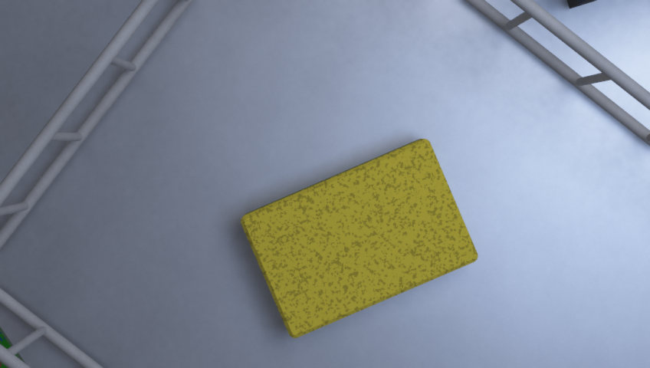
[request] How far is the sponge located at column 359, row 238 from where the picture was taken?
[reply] 689 mm, roughly.
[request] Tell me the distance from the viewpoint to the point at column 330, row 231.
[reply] 689 mm.
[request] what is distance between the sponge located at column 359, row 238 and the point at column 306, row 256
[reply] I get 31 mm.
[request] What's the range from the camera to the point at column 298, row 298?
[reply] Its depth is about 690 mm.
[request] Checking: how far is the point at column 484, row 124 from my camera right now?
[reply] 712 mm from the camera.
